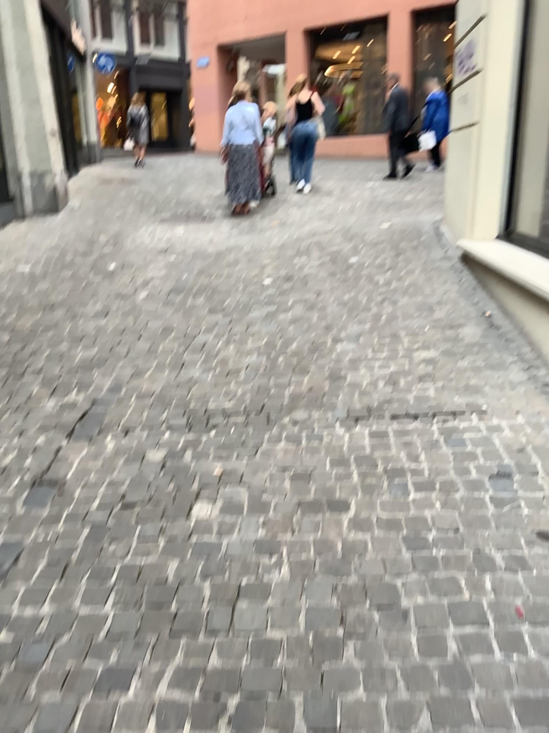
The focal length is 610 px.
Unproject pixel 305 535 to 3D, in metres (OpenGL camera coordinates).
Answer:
(0.11, -0.61, -2.10)

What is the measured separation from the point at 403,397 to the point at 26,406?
1946 mm

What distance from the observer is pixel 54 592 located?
1902 millimetres

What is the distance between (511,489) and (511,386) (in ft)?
3.02

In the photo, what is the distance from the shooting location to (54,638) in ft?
5.70

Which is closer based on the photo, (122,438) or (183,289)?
(122,438)

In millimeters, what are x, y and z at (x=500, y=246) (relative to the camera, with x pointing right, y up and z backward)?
(1550, 765, -4180)

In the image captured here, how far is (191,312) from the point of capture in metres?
4.34

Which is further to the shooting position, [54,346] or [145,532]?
[54,346]

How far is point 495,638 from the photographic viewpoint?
165 centimetres

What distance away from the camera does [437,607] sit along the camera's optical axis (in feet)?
5.77

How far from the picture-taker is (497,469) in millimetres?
2373

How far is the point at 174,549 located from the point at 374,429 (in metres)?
1.09

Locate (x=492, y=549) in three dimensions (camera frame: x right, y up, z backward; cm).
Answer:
(70, -61, -196)

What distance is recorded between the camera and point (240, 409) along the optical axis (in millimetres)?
3031

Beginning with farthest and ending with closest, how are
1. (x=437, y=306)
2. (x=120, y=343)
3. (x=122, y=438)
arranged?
(x=437, y=306) → (x=120, y=343) → (x=122, y=438)

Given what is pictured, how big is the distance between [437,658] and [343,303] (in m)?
3.08

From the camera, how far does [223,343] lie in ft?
12.7

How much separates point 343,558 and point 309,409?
1069 millimetres

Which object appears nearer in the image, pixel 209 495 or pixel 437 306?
pixel 209 495

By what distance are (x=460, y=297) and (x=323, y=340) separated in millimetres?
1202

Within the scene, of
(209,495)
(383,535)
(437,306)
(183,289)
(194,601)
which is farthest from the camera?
(183,289)

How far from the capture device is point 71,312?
4.40 meters
